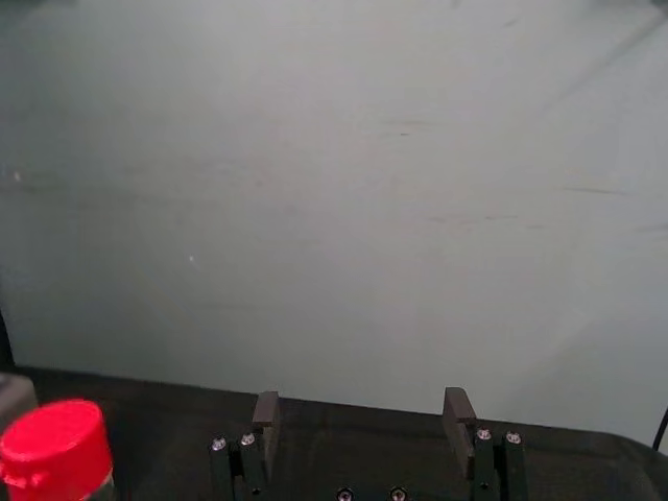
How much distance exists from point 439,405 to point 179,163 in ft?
2.06

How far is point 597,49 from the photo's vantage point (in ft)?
1.81

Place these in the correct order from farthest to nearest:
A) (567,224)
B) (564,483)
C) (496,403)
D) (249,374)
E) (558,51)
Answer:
1. (249,374)
2. (496,403)
3. (567,224)
4. (558,51)
5. (564,483)

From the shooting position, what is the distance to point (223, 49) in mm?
622

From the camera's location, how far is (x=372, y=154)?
63.7cm

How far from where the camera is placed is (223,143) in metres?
0.66

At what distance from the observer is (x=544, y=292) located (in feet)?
2.17

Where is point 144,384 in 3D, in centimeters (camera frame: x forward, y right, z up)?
(44.2, -20.4, -14.4)

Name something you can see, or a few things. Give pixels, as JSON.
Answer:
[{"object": "red cap", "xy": [57, 449]}]

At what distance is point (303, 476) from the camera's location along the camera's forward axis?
1.087 feet

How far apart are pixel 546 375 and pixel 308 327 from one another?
0.42m

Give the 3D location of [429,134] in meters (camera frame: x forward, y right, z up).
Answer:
(0.615, 0.144, 0.176)

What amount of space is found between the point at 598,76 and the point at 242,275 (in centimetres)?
62.0

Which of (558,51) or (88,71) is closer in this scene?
(558,51)

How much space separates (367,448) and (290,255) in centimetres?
39.6

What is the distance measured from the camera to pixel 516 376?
71.3 centimetres

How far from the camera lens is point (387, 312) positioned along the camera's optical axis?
0.71 m

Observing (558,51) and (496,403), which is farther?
(496,403)
